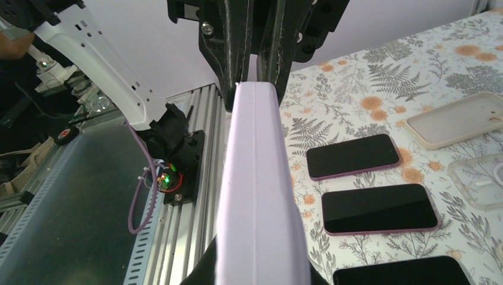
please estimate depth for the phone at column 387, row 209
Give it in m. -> 0.363 m
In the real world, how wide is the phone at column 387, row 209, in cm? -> 6.9 cm
